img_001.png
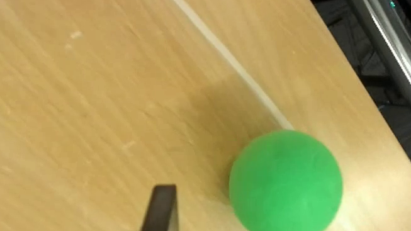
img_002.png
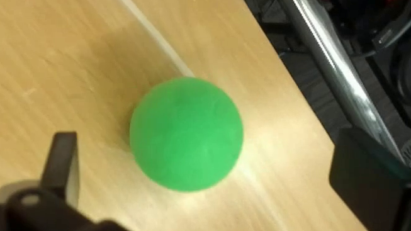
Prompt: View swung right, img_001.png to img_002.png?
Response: Yes

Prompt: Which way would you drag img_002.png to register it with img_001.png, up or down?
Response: Down

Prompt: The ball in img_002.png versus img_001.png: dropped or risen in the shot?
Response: Risen

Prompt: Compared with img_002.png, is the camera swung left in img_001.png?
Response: Yes

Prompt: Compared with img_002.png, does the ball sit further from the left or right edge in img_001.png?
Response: Left

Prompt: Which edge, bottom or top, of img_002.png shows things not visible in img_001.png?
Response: Bottom

